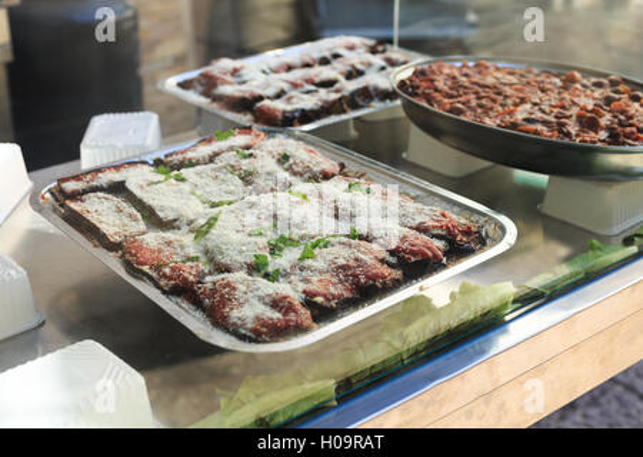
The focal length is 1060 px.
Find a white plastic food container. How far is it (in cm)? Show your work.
Pixel: (119, 137)
Endpoints: (80, 150), (159, 124)
Span in the image = √((159 - 80)² + (150 - 124)²) = 83 px
Real span ≈ 9.3 cm
Depth = focal length · real span / span in the image = 1060 · 9.3 / 83 = 118.8 cm
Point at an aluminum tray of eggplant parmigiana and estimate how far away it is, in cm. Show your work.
Pixel: (272, 236)
Endpoints: (32, 202), (507, 244)
Span in the image = √((507 - 32)² + (244 - 202)²) = 477 px
Real span ≈ 44.2 cm
Depth = focal length · real span / span in the image = 1060 · 44.2 / 477 = 98.2 cm
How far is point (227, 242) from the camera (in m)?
0.955
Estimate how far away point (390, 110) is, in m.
1.367
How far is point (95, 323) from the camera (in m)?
0.929
